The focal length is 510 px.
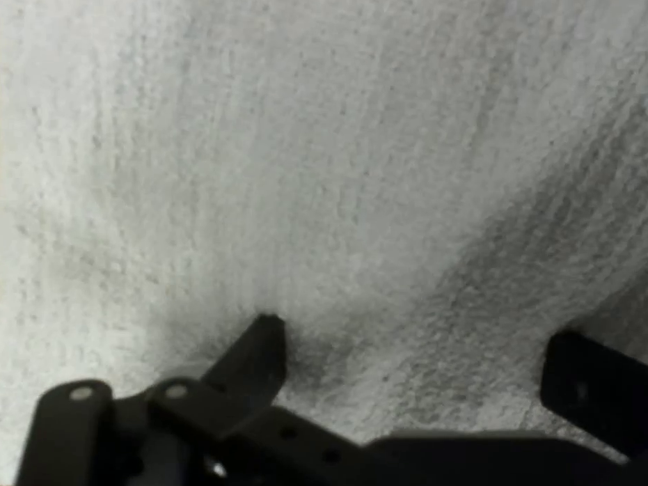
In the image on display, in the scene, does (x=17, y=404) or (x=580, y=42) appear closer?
(x=580, y=42)

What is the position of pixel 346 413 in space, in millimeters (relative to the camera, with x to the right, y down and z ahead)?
(7, 51, 152)

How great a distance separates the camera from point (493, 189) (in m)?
0.13

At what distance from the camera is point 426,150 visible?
0.413ft

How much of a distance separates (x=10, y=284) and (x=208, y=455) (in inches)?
3.53

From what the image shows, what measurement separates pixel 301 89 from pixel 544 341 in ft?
0.30

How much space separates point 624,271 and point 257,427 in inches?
3.90

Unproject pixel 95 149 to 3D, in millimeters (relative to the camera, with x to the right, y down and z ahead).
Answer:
(-60, -24, 132)

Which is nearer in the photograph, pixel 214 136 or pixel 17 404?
pixel 214 136

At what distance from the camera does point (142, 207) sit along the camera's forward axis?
13.7cm

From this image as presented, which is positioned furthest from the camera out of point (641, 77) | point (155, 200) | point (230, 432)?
point (155, 200)

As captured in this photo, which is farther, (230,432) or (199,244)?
(199,244)

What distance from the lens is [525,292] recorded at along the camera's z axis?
0.444 feet

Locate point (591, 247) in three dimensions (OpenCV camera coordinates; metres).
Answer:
(0.067, 0.001, 0.129)

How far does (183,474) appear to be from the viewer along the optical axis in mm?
107

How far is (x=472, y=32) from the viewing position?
11.6 cm

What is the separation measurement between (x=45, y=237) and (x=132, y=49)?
0.191 ft

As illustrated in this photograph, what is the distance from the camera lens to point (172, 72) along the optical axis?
0.12 meters

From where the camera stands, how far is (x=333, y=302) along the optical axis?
0.460ft

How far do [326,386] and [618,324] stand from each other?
81mm

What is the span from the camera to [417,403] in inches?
5.85

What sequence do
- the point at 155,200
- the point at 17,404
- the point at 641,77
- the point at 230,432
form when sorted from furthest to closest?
the point at 17,404 → the point at 155,200 → the point at 641,77 → the point at 230,432

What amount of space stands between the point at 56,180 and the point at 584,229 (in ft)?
0.45
